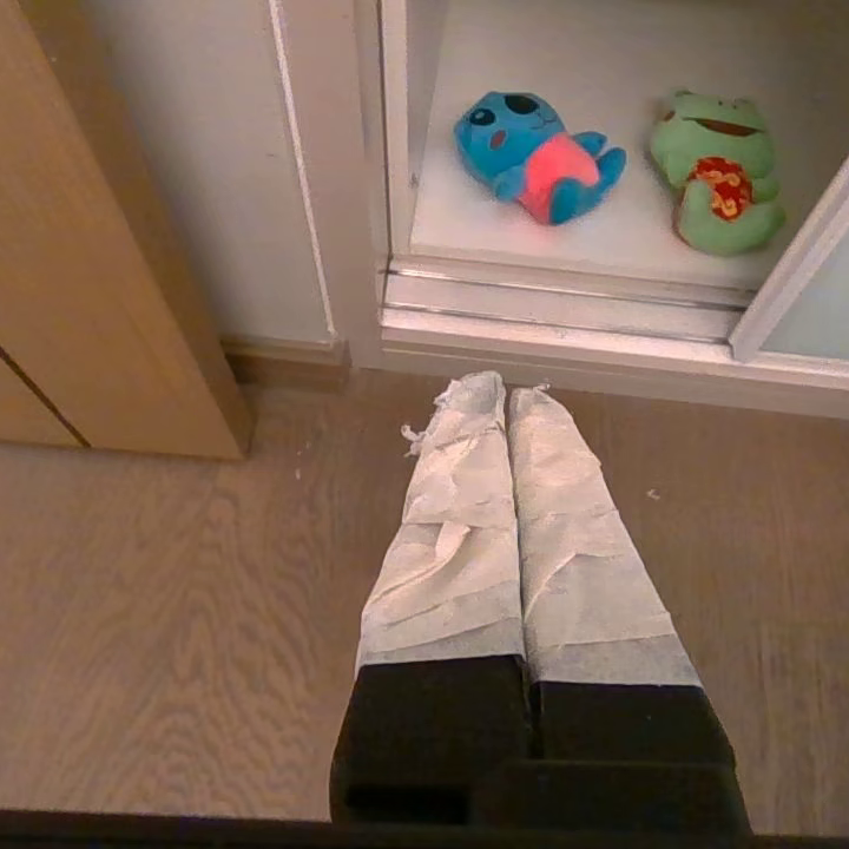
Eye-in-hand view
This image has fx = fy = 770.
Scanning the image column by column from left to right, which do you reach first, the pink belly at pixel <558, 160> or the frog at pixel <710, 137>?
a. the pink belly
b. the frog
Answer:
a
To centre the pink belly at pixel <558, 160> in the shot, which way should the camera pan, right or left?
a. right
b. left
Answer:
a
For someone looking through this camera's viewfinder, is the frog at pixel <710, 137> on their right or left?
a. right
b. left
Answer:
a
